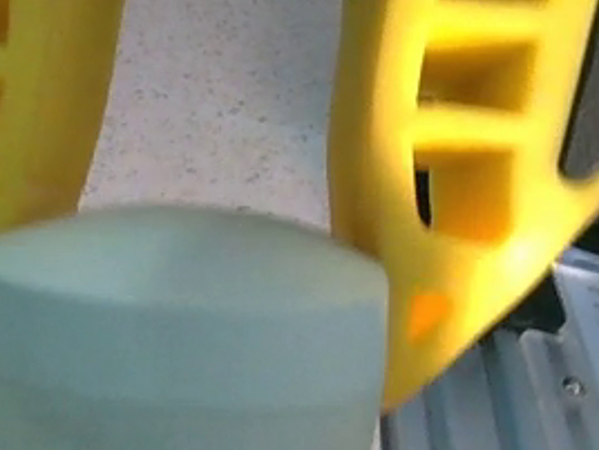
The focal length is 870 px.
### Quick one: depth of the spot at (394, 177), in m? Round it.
That's 0.09 m.

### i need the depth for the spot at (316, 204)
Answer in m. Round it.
It's roughly 0.41 m from the lens.

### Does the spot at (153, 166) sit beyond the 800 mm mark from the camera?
no

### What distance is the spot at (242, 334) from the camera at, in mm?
About 64 mm from the camera.

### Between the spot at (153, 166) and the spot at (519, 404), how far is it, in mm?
That's roughly 185 mm.

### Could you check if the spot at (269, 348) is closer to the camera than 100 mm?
yes

